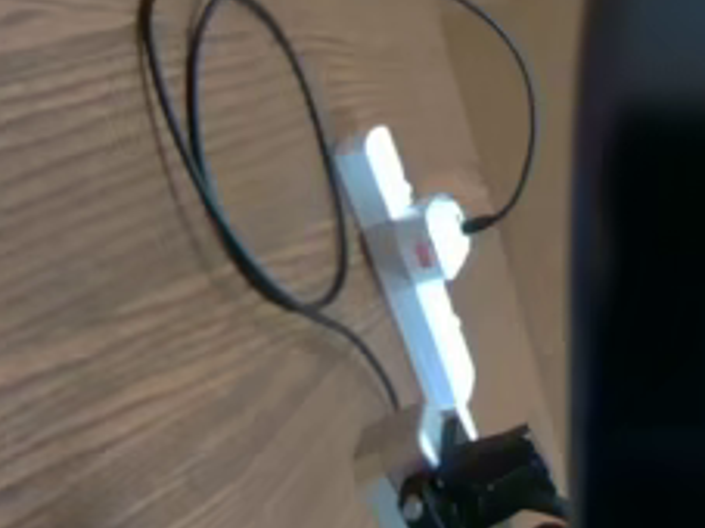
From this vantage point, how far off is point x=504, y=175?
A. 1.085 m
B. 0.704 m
A
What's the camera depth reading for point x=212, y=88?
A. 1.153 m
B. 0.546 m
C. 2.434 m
B
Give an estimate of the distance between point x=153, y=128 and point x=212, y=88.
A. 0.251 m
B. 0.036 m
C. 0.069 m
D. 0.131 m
C
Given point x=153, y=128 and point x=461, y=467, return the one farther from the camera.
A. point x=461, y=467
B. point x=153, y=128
B
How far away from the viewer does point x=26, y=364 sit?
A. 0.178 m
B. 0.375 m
B
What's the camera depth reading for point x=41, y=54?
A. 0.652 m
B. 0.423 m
B
